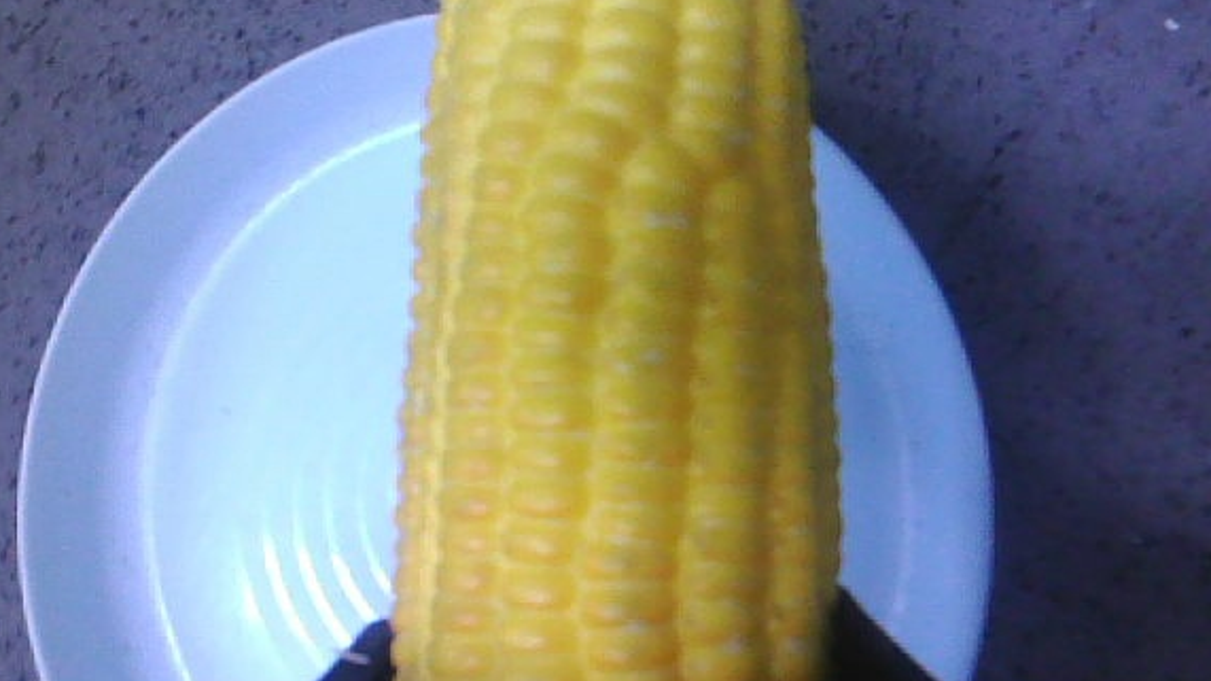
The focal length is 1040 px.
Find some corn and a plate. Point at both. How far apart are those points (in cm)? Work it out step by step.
Corn: at (620, 518), depth ≈ 8.7 cm
Plate: at (211, 459), depth ≈ 21.7 cm
Difference across the image ≈ 8.2 cm
Depth difference = 21.7 - 8.7 = 13.0 cm
Distance = √(difference across the image² + depth difference²) = √(8.2² + 13.0²) = 15.4 cm
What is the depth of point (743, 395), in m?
0.091
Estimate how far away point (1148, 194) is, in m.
0.199
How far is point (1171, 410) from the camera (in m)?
0.195
